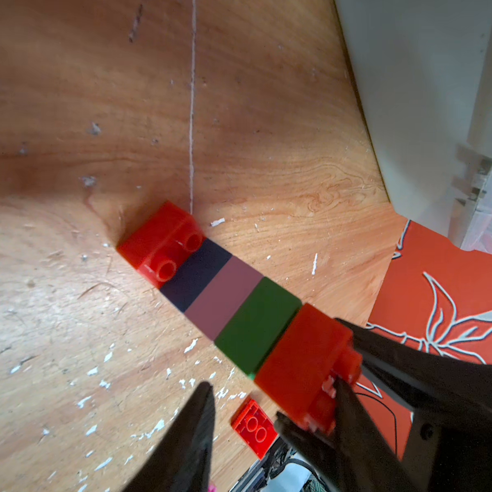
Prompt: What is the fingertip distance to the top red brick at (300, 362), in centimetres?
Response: About 1.5 cm

